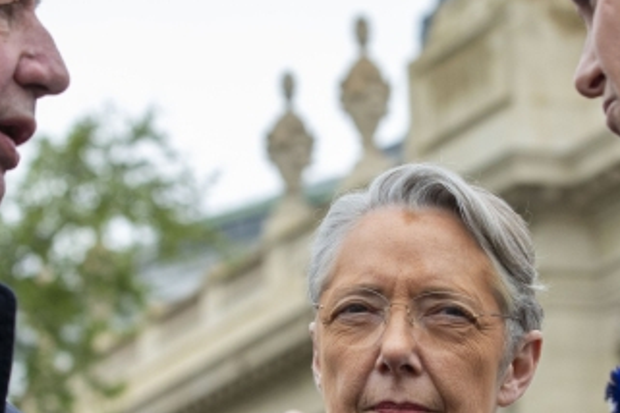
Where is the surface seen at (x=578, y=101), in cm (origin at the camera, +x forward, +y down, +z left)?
(3181, -146, -373)

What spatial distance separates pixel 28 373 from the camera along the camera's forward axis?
975 inches

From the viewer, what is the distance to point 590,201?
31103mm

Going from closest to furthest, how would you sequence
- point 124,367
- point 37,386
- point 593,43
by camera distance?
point 593,43, point 37,386, point 124,367

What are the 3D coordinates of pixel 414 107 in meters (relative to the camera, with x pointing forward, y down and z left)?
(33.57, -1.46, -1.53)

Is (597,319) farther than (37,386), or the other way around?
(597,319)

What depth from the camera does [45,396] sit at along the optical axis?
2475cm

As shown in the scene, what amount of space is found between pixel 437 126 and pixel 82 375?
936 cm

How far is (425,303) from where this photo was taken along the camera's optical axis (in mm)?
4807

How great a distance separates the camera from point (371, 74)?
109ft

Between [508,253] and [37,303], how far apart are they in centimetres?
2045

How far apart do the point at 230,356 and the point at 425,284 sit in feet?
113

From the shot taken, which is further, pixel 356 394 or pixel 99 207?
pixel 99 207

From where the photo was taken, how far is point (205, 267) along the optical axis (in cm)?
4910

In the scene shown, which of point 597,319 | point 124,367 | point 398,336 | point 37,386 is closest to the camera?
point 398,336

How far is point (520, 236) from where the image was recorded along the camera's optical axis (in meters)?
4.96

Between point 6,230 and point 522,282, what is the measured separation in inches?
796

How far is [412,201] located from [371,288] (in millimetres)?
219

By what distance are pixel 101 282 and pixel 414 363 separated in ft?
68.9

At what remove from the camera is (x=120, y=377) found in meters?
43.0

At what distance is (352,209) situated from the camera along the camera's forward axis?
16.4 ft

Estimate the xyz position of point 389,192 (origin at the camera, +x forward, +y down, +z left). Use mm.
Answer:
(4931, -31, -171)

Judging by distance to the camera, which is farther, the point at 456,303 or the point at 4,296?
the point at 456,303
